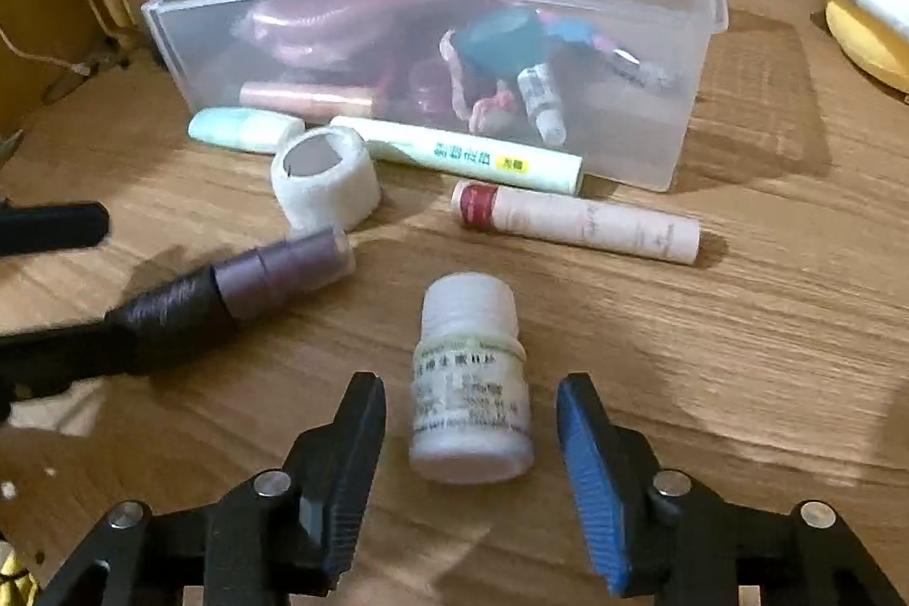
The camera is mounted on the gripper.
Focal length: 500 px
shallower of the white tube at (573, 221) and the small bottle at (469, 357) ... the small bottle
